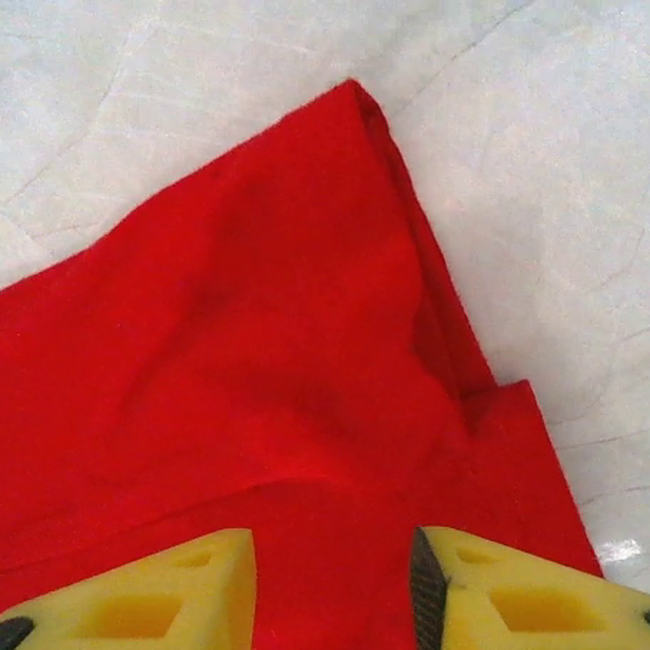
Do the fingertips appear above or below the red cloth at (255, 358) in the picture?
Below
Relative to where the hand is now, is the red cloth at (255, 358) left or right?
Left
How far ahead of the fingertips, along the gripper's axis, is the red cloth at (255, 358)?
About 9 centimeters
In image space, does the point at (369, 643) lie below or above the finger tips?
Below
